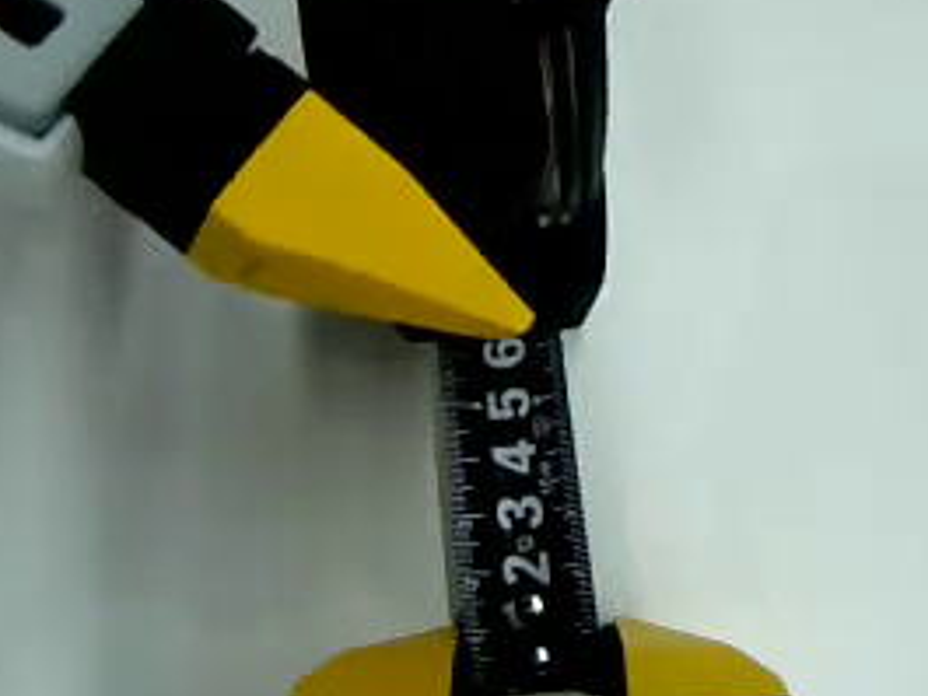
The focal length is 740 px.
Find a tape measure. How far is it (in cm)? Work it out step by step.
Pixel: (516, 543)
Endpoints: (446, 524), (582, 510)
Size in pixels = sqrt((582 - 446)^2 + (524 - 510)^2) = 137 px
True size ≈ 2.3 cm
Depth = focal length * true size / size in pixels = 740 * 2.3 / 137 = 12.4 cm
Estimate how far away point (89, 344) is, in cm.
15.3
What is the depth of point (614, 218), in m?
0.159
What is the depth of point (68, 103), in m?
0.073
